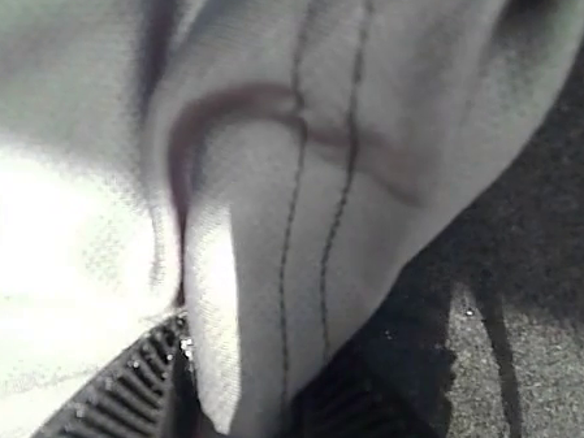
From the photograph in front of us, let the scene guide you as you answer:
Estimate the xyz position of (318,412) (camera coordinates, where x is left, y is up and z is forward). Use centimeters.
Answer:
(-0.4, -3.3, 9.9)

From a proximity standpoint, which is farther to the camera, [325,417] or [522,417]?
[522,417]

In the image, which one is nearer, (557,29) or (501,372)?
(557,29)

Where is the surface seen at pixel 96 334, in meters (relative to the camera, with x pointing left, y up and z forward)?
(0.042, -0.025, 0.124)

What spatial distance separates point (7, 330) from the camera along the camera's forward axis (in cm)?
12.6

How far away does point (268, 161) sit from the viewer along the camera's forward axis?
0.317 feet

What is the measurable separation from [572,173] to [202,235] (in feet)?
0.21

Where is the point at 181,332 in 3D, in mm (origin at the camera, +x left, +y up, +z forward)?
(22, -22, 115)

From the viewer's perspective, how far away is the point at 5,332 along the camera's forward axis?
0.13 m

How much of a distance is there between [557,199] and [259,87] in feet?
0.19

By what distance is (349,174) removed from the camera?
3.91 inches

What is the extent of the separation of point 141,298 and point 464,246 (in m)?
0.06

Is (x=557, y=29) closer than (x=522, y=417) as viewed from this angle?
Yes

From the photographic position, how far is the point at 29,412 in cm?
13.2

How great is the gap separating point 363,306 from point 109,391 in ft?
0.16

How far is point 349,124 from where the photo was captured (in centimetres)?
9.5

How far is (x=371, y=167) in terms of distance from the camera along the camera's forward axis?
0.10 metres

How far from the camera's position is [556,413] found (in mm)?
134

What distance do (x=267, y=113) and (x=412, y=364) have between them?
0.07 meters

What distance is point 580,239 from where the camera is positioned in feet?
0.37
